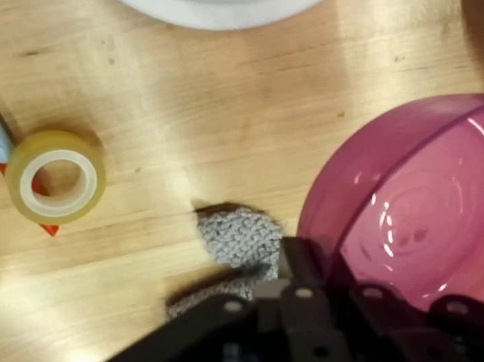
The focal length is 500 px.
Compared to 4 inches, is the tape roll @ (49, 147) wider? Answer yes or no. no
